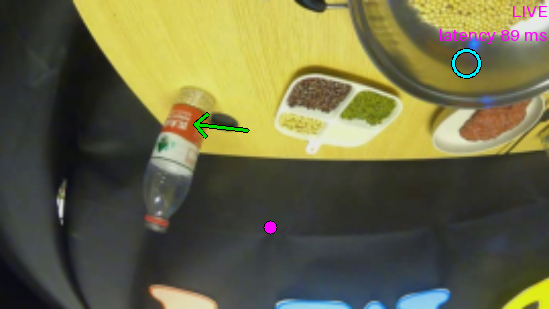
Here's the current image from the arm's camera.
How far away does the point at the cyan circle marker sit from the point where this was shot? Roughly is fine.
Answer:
18 centimetres.
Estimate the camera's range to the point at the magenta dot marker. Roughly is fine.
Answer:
52 centimetres.
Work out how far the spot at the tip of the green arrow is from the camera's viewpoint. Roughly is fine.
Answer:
33 centimetres.
